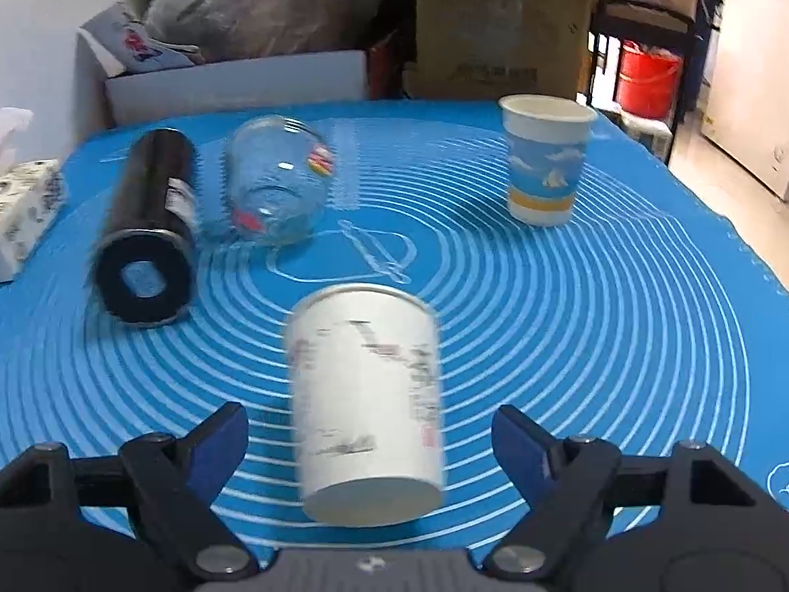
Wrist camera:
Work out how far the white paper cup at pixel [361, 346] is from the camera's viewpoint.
The camera is 6.6 inches from the white paper cup at pixel [361, 346].
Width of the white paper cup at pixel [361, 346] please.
2.0 inches or so.
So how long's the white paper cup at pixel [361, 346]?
Roughly 3.4 inches.
